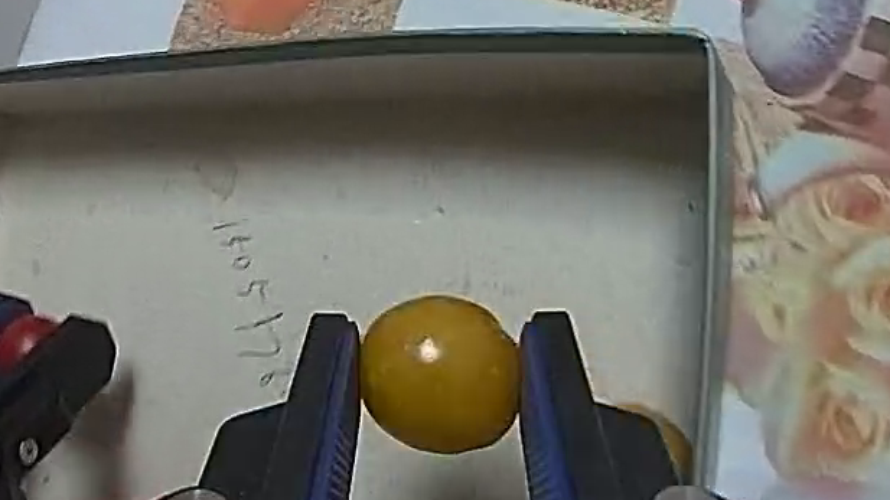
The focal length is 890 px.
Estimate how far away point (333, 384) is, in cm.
10.2
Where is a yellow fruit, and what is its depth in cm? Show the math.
Pixel: (439, 373)
Opposite edges: (440, 294), (440, 456)
Size in the image = 456 − 294 = 162 px
Actual size ≈ 2.3 cm
Depth = focal length × actual size ÷ size in the image = 890 × 2.3 ÷ 162 = 12.6 cm
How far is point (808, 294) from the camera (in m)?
0.15
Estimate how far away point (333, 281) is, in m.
0.19
